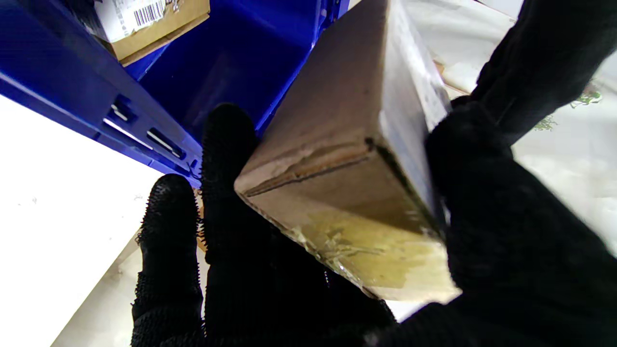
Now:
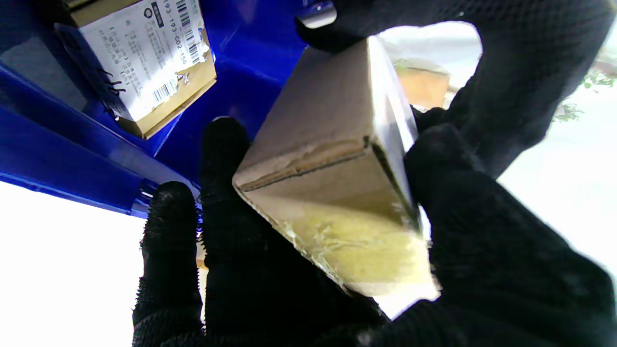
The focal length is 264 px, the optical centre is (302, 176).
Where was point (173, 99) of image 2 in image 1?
[157, 26]
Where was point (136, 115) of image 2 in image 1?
[112, 35]
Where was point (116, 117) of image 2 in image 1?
[88, 35]
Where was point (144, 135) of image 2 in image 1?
[120, 61]
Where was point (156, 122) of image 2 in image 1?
[135, 50]
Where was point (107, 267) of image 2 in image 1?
[65, 205]
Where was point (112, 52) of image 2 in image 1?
out of view
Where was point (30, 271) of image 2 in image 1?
out of view
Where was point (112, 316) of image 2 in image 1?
[67, 257]
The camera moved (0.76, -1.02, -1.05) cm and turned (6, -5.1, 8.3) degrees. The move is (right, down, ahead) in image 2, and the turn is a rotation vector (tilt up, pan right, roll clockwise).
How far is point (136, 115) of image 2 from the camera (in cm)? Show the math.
In image 1: (112, 35)
Lens distortion: small
With the camera's turn undone = (112, 35) rotated by (-6, 5.1, -8.3) degrees = (138, 99)
Disparity in y = 99 − 115 = -16 px
Pixels from centre = 99 − 176 = -77 px
Depth = (focal length × move down − pixels from centre × move ahead) ÷ disparity = (264 × (-1.02) − (-77) × (-1.05)) ÷ (-16) = (-269.28 − 80.85) ÷ (-16) = -350.13 ÷ (-16) = 21.9 cm
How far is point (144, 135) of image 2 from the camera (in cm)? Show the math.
In image 1: (120, 61)
Lens distortion: small
With the camera's turn undone = (120, 61) rotated by (-6, 5.1, -8.3) degrees = (147, 121)
Disparity in y = 121 − 135 = -14 px
Pixels from centre = 121 − 176 = -55 px
Depth = (focal length × move down − pixels from centre × move ahead) ÷ disparity = (264 × (-1.02) − (-55) × (-1.05)) ÷ (-14) = (-269.28 − 57.75) ÷ (-14) = -327.03 ÷ (-14) = 23.4 cm
